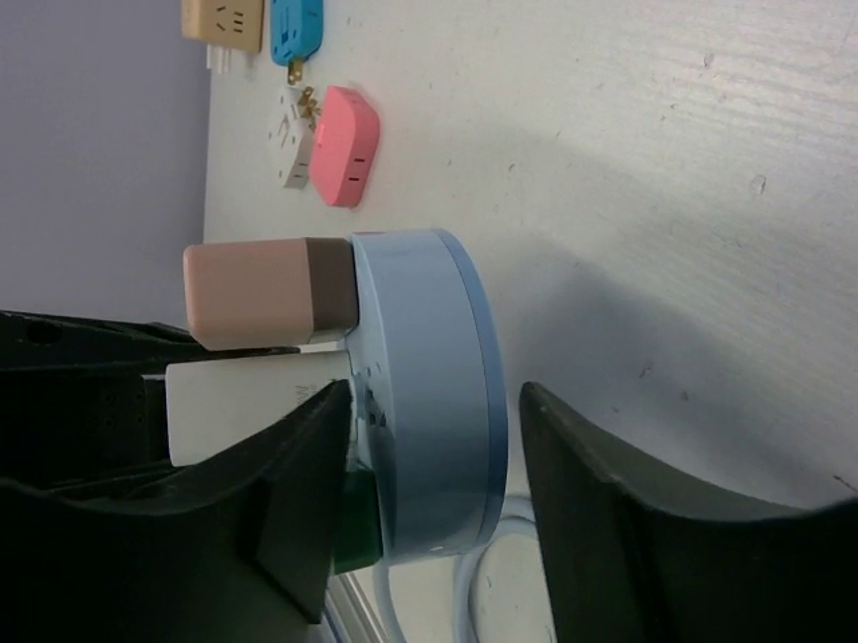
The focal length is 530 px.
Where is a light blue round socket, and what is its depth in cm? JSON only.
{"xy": [421, 347], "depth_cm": 12.9}
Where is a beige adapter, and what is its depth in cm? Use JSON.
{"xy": [221, 23], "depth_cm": 43.7}
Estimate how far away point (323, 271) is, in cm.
15.0
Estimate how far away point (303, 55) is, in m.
0.37
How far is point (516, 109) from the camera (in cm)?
21.6
